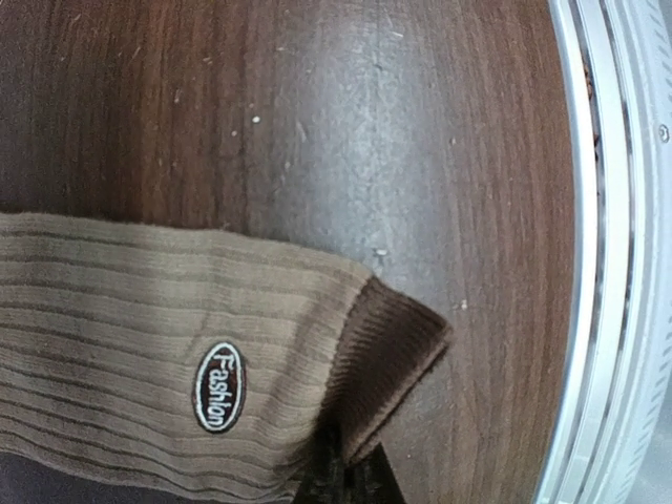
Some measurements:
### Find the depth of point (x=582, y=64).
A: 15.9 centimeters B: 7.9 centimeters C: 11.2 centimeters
C

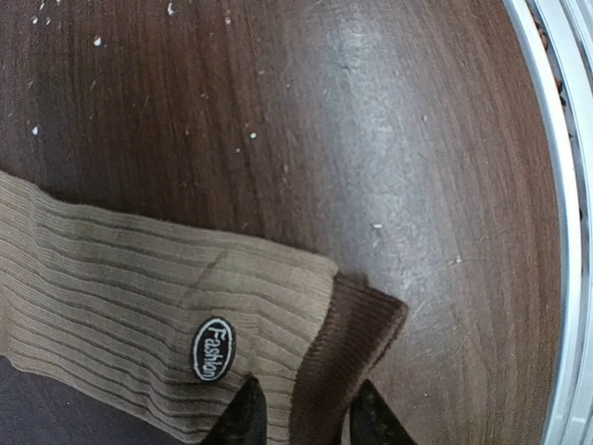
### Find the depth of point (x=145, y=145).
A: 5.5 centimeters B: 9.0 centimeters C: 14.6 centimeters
B

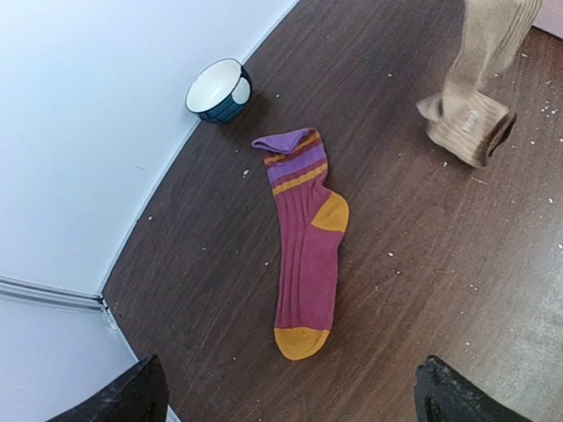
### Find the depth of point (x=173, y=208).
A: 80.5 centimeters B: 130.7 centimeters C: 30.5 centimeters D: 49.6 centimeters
D

